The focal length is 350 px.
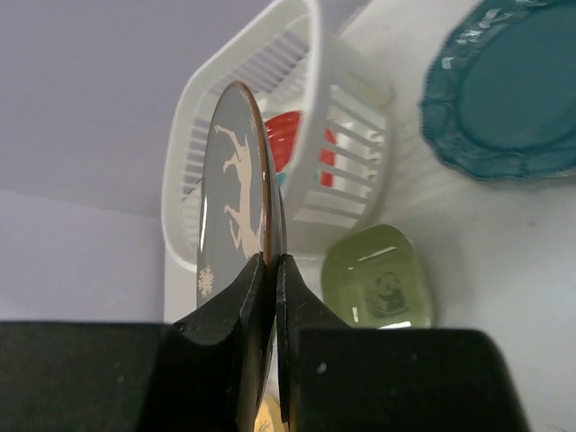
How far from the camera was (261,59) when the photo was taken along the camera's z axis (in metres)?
0.517

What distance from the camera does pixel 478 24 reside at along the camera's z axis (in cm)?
35.8

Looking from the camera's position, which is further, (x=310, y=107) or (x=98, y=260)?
(x=98, y=260)

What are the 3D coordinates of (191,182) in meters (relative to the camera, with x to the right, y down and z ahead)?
(-0.181, -0.073, 0.657)

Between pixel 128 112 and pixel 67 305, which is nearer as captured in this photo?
pixel 128 112

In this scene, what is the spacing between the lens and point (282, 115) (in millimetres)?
566

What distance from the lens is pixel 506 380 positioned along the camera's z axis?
33mm

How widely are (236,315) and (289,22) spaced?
439mm

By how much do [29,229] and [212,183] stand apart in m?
0.887

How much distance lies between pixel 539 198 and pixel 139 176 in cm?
86.8

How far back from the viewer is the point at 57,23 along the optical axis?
0.532m

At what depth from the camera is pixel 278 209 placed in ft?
0.479

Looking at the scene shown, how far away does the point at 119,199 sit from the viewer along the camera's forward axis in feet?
3.285

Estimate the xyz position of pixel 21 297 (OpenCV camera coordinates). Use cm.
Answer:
(-64.0, 18.2, 83.4)

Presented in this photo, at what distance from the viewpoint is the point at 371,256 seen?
16.90 inches

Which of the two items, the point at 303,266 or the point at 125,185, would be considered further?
the point at 125,185

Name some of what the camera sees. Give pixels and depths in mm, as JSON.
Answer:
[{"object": "teal plate", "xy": [504, 90], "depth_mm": 335}]

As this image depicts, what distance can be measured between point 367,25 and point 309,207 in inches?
12.89
